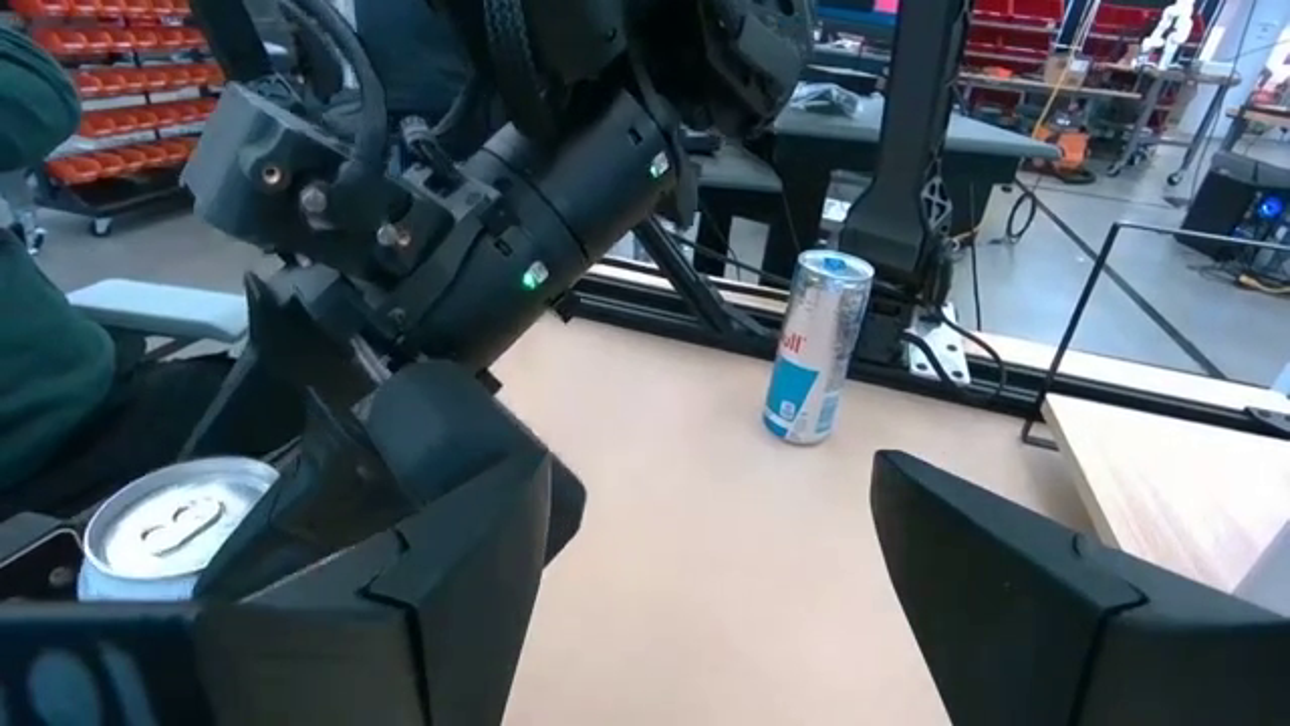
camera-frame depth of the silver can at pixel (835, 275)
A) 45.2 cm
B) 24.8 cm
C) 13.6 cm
A)

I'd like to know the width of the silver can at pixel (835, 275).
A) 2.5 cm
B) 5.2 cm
B)

